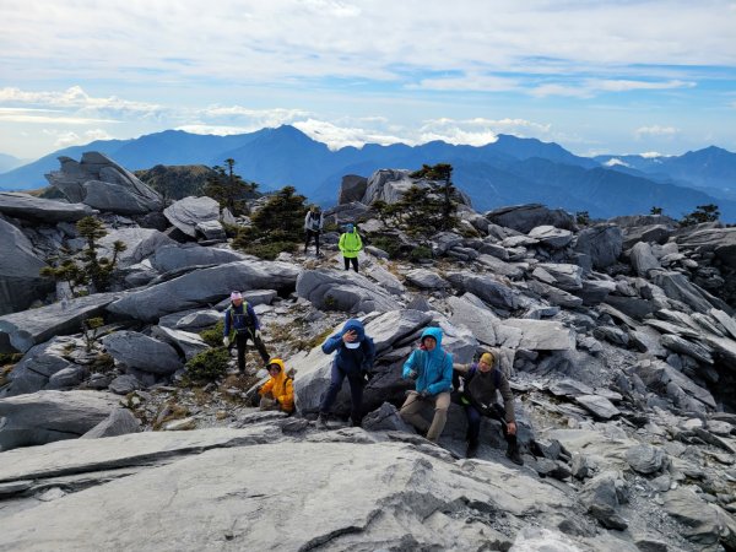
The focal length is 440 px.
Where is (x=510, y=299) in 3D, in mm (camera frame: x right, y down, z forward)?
(8360, 1399, 25828)

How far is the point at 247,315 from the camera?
16594 mm

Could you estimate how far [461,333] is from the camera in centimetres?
1520

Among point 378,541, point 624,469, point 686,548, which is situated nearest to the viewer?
point 378,541

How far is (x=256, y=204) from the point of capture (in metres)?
64.1

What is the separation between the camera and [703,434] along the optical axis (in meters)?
16.5

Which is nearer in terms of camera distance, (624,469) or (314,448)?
(314,448)

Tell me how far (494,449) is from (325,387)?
197 inches

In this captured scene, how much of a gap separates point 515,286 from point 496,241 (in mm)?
11798

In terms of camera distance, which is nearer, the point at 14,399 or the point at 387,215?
the point at 14,399

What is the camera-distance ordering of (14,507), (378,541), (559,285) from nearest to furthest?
(378,541) < (14,507) < (559,285)

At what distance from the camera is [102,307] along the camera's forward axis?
73.8 feet

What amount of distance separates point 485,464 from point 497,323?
1248cm

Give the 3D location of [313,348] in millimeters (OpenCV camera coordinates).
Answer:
(-2059, 2753, 16656)

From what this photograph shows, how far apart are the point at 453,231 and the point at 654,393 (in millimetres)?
22307

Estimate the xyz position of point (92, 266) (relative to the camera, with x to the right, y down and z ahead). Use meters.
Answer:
(-16.70, -0.56, 26.78)

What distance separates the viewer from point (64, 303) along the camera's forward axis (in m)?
22.3

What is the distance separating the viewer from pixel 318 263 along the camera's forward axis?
97.1 feet

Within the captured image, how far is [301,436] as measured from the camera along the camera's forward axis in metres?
11.1

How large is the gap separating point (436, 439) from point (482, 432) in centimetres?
209

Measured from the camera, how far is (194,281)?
2333cm

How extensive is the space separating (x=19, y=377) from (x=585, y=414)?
22536 millimetres

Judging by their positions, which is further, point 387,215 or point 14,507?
point 387,215
